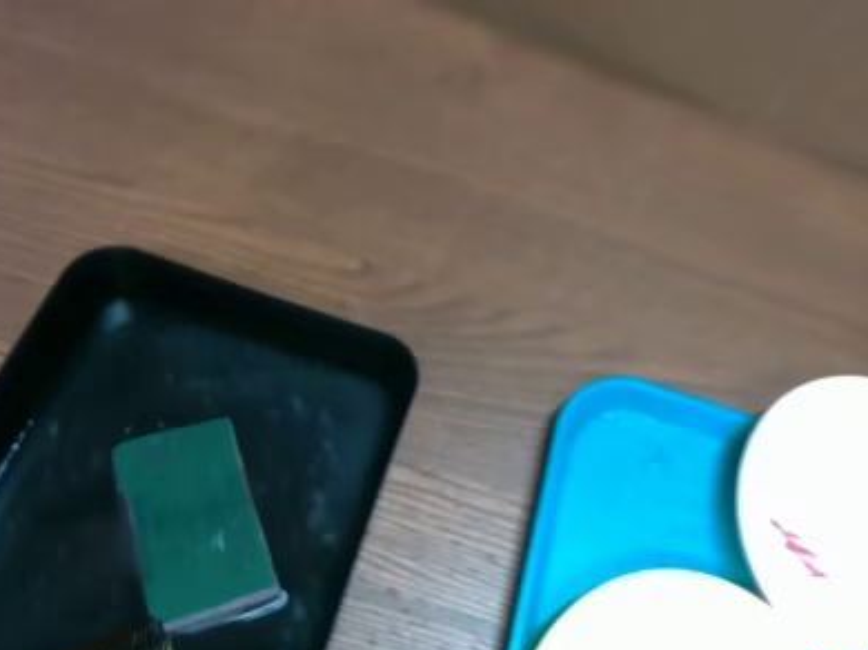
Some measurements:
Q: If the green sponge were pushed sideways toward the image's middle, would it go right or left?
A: Right
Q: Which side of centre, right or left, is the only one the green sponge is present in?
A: Left
